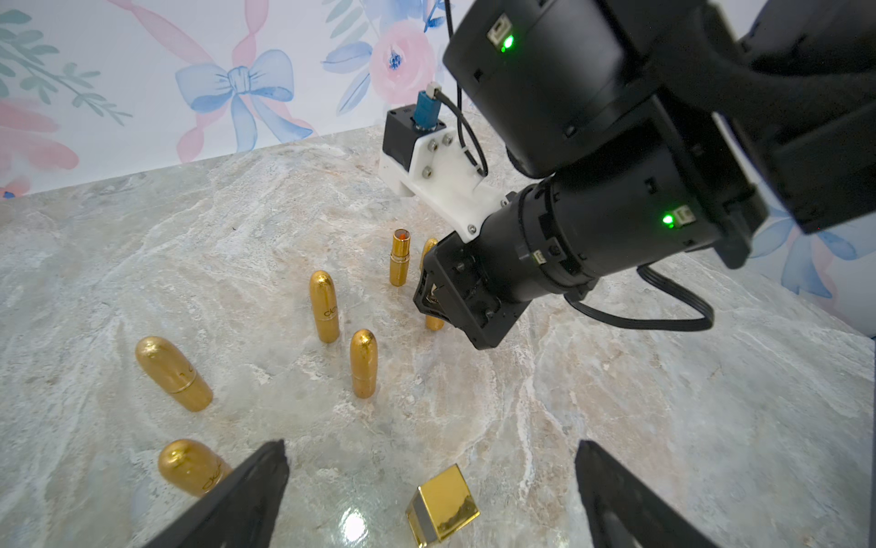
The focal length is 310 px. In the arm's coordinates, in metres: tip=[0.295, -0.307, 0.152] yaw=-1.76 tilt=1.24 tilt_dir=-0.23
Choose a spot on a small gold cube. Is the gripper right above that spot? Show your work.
Small gold cube: at (443, 502)
Where the gripper would land: (402, 527)
Gap right in the image ≈ 0.014 m
Gap up in the image ≈ 0.000 m
Image right, in the arm's axes = (cos(yaw), sin(yaw)) = (cos(-1.76), sin(-1.76)) = (-0.188, -0.982)
Image up, in the arm's axes = (-sin(yaw), cos(yaw)) = (0.982, -0.188)
Move = gap right * image right + gap up * image up = 0.014 * (-0.188, -0.982) + 0.000 * (0.982, -0.188) = (-0.003, -0.014) m
New position = tip + move = (0.295, -0.307) + (-0.003, -0.014) = (0.292, -0.321) m
Distance to move = sqrt((-0.003)^2 + (-0.014)^2) = 0.014 m
Lined up (within 0.02 m)? 0.014 < 0.02, so yes
